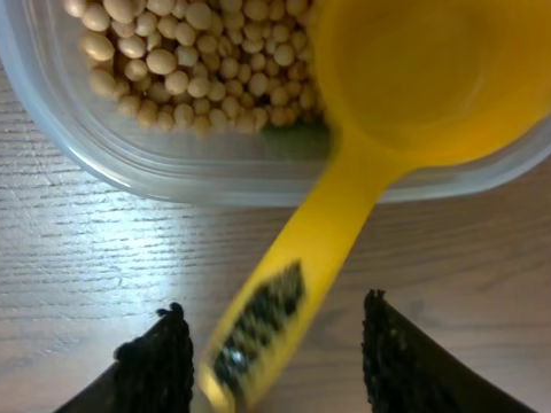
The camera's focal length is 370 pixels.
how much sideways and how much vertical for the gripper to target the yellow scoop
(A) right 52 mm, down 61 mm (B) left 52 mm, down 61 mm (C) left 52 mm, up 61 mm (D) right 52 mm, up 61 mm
(D) right 52 mm, up 61 mm
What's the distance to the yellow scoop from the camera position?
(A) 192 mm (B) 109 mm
(B) 109 mm
